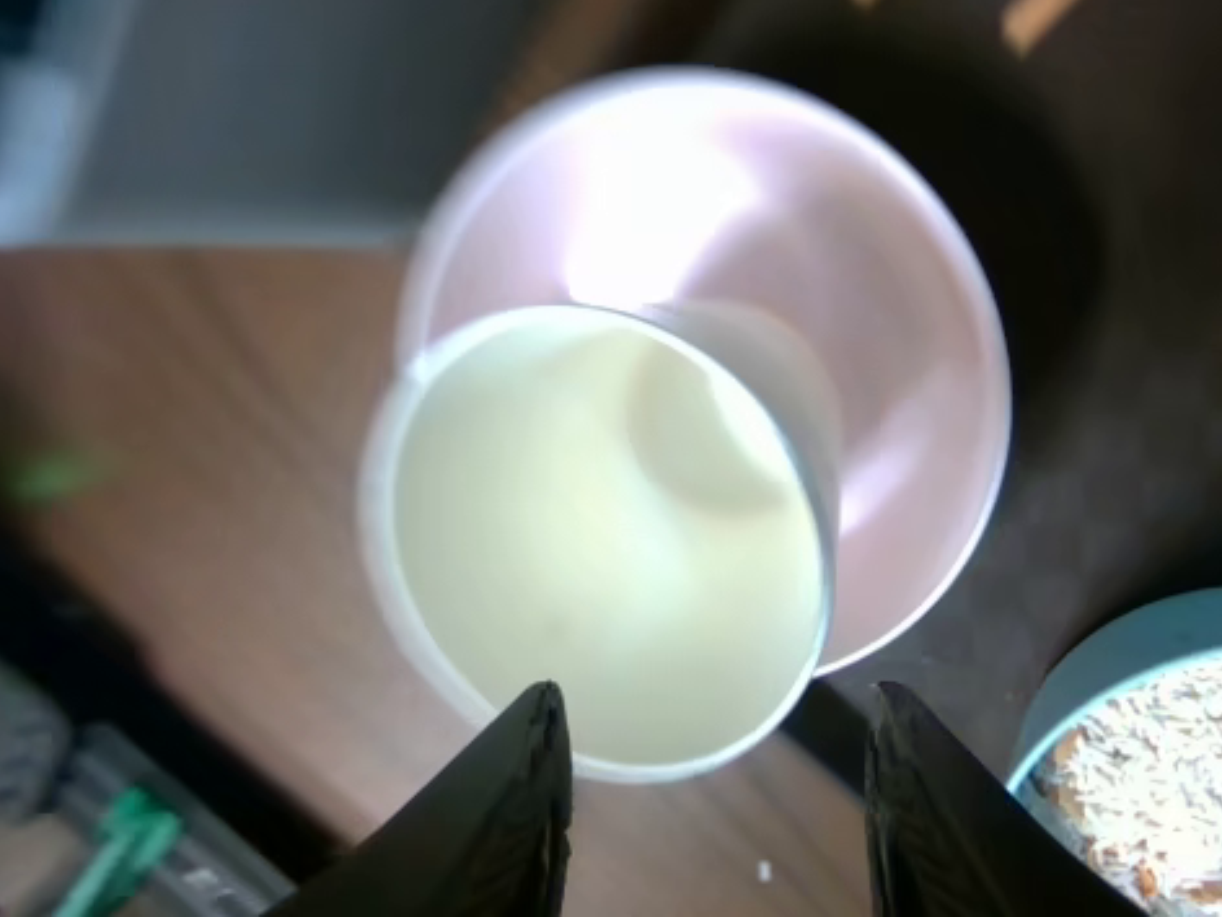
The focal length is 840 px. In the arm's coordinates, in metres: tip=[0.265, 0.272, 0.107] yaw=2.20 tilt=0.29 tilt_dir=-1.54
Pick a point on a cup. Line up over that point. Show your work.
Cup: pixel (658, 464)
Going straight down, the gripper lands at: (825, 466)
Error right in the image ≈ -0.041 m
Error up in the image ≈ 0.000 m
Image right, in the arm's axes = (cos(yaw), sin(yaw)) = (cos(2.20), sin(2.20)) = (-0.589, 0.808)
Image up, in the arm's axes = (-sin(yaw), cos(yaw)) = (-0.808, -0.589)
Move = error right × image right + error up × image up = -0.041 × (-0.589, 0.808) + 0.000 × (-0.808, -0.589) = (0.024, -0.033) m
Target = tip + move = (0.265, 0.272) + (0.024, -0.033) = (0.289, 0.239) m
Length of the move = √(0.024² + (-0.033)²) = 0.041 m
Already lined up (within 0.02 m)? 0.041 ≥ 0.02, so no
